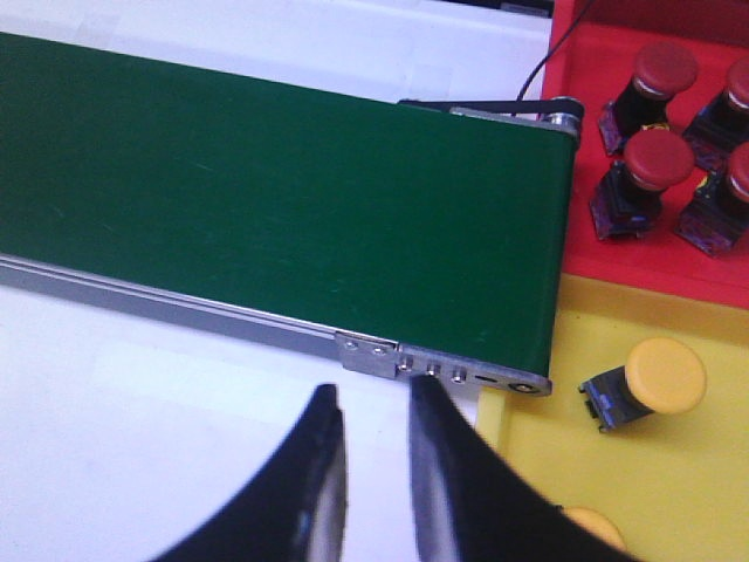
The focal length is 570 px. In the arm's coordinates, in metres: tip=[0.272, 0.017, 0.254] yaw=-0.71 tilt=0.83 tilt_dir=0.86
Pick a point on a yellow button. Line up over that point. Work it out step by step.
Yellow button: pixel (664, 374)
Where the gripper would land: (385, 516)
Error right in the image ≈ 0.134 m
Error up in the image ≈ 0.056 m
Image right, in the arm's axes = (cos(yaw), sin(yaw)) = (cos(-0.71), sin(-0.71)) = (0.758, -0.652)
Image up, in the arm's axes = (-sin(yaw), cos(yaw)) = (0.652, 0.758)
Move = error right * image right + error up * image up = 0.134 * (0.758, -0.652) + 0.056 * (0.652, 0.758) = (0.138, -0.045) m
Goal = tip + move = (0.272, 0.017) + (0.138, -0.045) = (0.410, -0.028) m
Length of the move = sqrt(0.138^2 + (-0.045)^2) = 0.145 m
Lined up before moving (within 0.02 m)? 0.145 >= 0.02, so no
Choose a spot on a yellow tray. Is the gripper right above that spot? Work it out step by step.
Yellow tray: pixel (667, 477)
Where the gripper would land: (385, 516)
Error right in the image ≈ 0.160 m
Error up in the image ≈ 0.019 m
Image right, in the arm's axes = (cos(yaw), sin(yaw)) = (cos(-0.71), sin(-0.71)) = (0.758, -0.652)
Image up, in the arm's axes = (-sin(yaw), cos(yaw)) = (0.652, 0.758)
Move = error right * image right + error up * image up = 0.160 * (0.758, -0.652) + 0.019 * (0.652, 0.758) = (0.134, -0.090) m
Goal = tip + move = (0.272, 0.017) + (0.134, -0.090) = (0.406, -0.073) m
Length of the move = sqrt(0.134^2 + (-0.090)^2) = 0.161 m
Lined up (within 0.02 m)? 0.161 >= 0.02, so no
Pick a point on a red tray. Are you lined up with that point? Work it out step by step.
Red tray: pixel (591, 69)
Where the gripper would land: (385, 516)
Error right in the image ≈ 0.167 m
Error up in the image ≈ 0.316 m
Image right, in the arm's axes = (cos(yaw), sin(yaw)) = (cos(-0.71), sin(-0.71)) = (0.758, -0.652)
Image up, in the arm's axes = (-sin(yaw), cos(yaw)) = (0.652, 0.758)
Move = error right * image right + error up * image up = 0.167 * (0.758, -0.652) + 0.316 * (0.652, 0.758) = (0.333, 0.131) m
Goal = tip + move = (0.272, 0.017) + (0.333, 0.131) = (0.605, 0.148) m
Length of the move = sqrt(0.333^2 + 0.131^2) = 0.358 m
Lined up (within 0.02 m)? 0.358 >= 0.02, so no
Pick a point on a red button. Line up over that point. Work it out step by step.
Red button: pixel (659, 157)
Where the gripper would land: (385, 516)
Error right in the image ≈ 0.157 m
Error up in the image ≈ 0.177 m
Image right, in the arm's axes = (cos(yaw), sin(yaw)) = (cos(-0.71), sin(-0.71)) = (0.758, -0.652)
Image up, in the arm's axes = (-sin(yaw), cos(yaw)) = (0.652, 0.758)
Move = error right * image right + error up * image up = 0.157 * (0.758, -0.652) + 0.177 * (0.652, 0.758) = (0.234, 0.032) m
Goal = tip + move = (0.272, 0.017) + (0.234, 0.032) = (0.506, 0.049) m
Length of the move = sqrt(0.234^2 + 0.032^2) = 0.236 m
Lined up before moving (within 0.02 m)? 0.236 >= 0.02, so no
